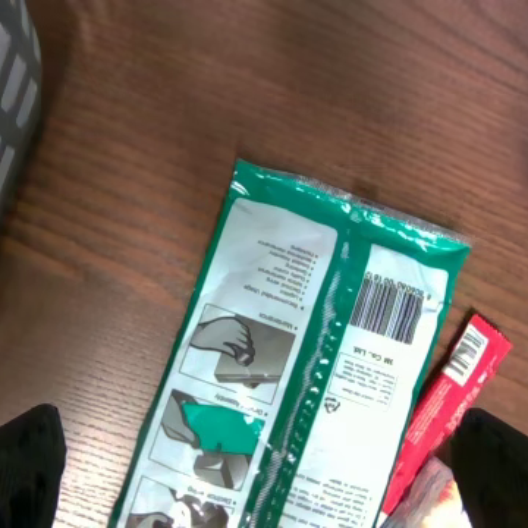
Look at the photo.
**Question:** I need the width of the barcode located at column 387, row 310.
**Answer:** 1.4 inches

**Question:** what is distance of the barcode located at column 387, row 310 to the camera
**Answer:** 10.2 inches

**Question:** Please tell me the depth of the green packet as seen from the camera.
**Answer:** 9.8 inches

